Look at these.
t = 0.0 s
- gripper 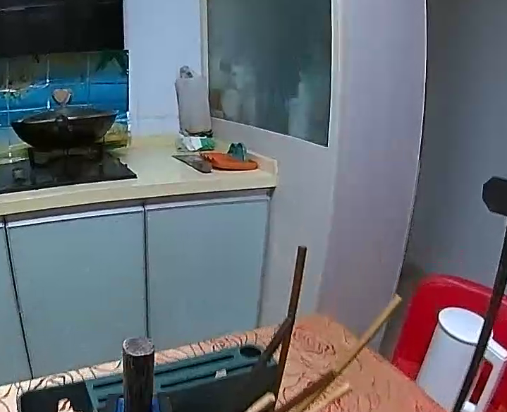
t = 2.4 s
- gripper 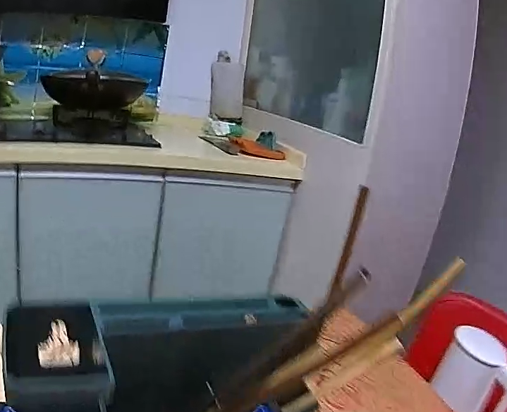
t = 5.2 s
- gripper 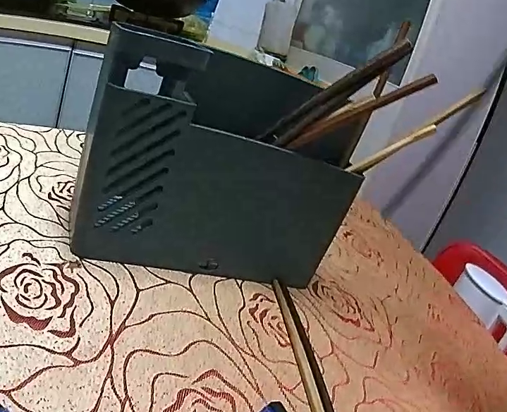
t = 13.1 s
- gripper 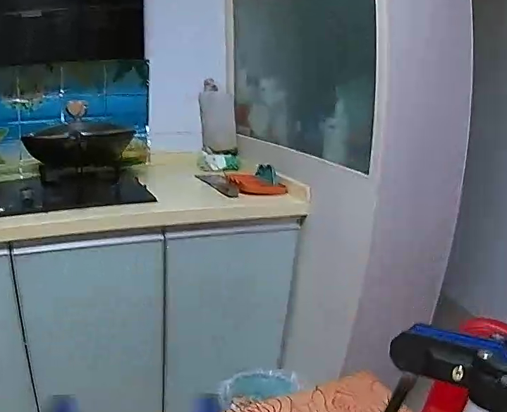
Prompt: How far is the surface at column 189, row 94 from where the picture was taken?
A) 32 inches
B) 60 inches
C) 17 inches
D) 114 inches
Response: B

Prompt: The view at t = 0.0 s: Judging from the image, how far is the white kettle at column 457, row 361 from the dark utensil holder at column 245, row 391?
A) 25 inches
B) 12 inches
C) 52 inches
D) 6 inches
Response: A

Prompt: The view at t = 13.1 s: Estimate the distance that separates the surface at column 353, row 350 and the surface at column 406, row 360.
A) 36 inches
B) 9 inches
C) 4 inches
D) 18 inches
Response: A

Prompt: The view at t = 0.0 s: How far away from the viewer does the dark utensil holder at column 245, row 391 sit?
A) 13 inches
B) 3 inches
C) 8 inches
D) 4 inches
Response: A

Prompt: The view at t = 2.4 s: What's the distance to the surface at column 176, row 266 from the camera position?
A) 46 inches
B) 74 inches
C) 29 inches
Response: A

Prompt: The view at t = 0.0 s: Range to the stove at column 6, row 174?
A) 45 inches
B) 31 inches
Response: A

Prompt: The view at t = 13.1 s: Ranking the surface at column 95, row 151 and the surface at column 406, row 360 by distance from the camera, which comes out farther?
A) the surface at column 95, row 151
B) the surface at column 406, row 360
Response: A

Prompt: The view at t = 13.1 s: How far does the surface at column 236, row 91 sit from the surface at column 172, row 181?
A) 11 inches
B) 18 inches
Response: B

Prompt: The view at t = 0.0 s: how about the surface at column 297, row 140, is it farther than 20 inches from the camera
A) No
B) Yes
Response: B

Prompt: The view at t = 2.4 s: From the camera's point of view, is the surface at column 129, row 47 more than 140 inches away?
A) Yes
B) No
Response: B

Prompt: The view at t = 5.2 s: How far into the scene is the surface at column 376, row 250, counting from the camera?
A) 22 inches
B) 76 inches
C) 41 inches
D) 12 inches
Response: A

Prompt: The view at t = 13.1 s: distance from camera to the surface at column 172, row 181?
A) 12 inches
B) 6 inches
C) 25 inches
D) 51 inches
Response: D

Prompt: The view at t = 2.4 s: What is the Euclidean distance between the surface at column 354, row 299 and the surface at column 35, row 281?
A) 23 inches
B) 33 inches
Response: B

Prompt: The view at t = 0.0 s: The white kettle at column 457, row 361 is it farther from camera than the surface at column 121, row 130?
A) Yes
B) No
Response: B

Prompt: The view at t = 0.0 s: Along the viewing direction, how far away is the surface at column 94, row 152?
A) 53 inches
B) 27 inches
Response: A

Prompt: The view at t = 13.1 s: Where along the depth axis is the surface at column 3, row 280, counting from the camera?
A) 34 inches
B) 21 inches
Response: A

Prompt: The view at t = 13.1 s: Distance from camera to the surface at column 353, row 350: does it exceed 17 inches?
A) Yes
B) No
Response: A

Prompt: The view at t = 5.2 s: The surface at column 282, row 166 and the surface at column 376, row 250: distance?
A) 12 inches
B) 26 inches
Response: A

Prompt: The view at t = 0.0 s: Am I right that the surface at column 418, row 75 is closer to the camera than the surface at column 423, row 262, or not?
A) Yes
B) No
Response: A

